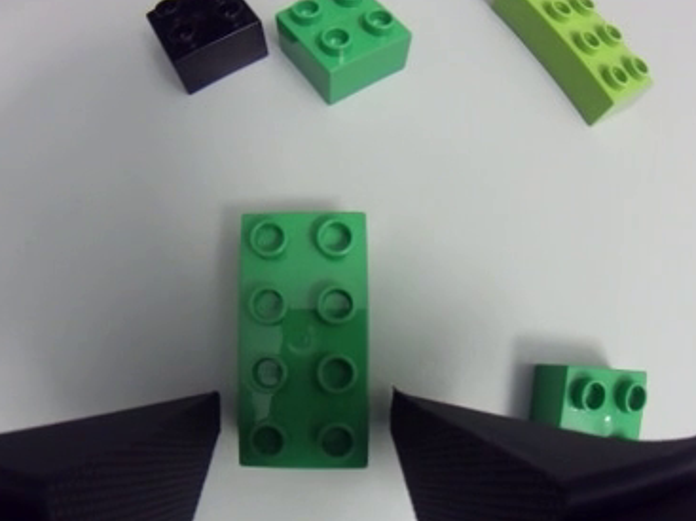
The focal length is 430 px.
- Edge to edge, how wide is the long green brick?
A: 118 mm
B: 60 mm
C: 31 mm
D: 16 mm
- C
- In the real world, how long is the long green brick?
A: 14 mm
B: 133 mm
C: 62 mm
D: 29 mm
- C
- What's the camera's distance to the long green brick?
A: 161 mm
B: 101 mm
C: 63 mm
- B
